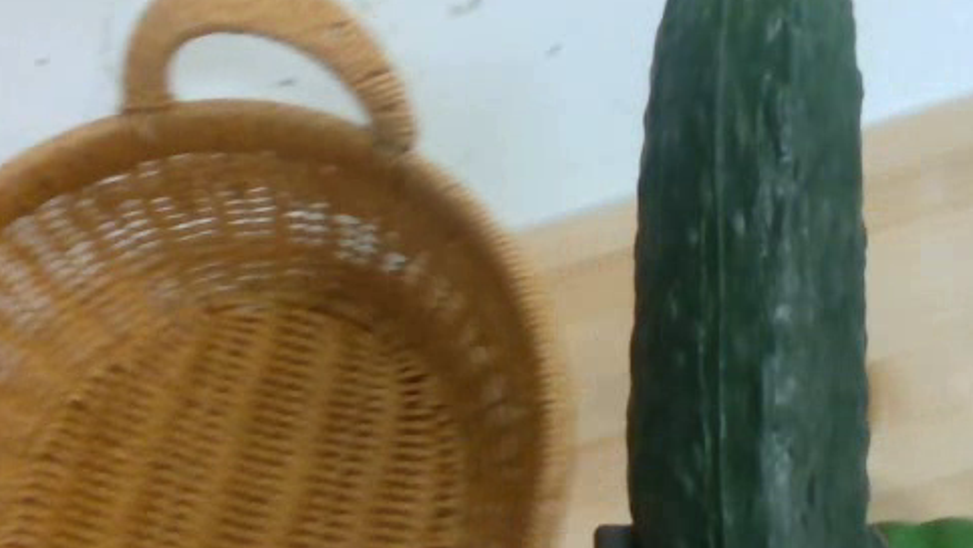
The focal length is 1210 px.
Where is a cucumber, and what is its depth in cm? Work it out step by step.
Location: (750, 391)
Endpoints: (633, 337), (865, 333)
Size in the image = √((865 - 633)² + (337 - 333)²) = 232 px
True size ≈ 2.9 cm
Distance = focal length · true size / size in the image = 1210 · 2.9 / 232 = 15.1 cm
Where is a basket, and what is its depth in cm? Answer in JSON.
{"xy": [232, 418], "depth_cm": 46.3}
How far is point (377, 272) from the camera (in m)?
0.462
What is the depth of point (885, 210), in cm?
45.7
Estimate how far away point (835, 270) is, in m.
0.153
